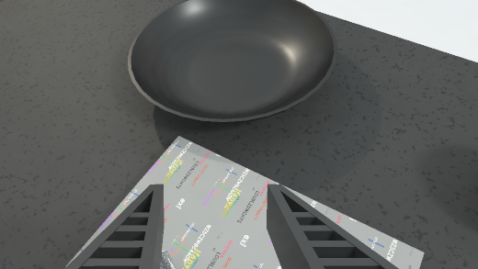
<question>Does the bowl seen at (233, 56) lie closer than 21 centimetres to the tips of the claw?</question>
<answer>No</answer>
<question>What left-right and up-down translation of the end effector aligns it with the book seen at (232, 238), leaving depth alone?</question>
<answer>2 centimetres right; 8 centimetres down</answer>
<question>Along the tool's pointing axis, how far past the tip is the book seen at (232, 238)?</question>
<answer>Around 12 centimetres</answer>
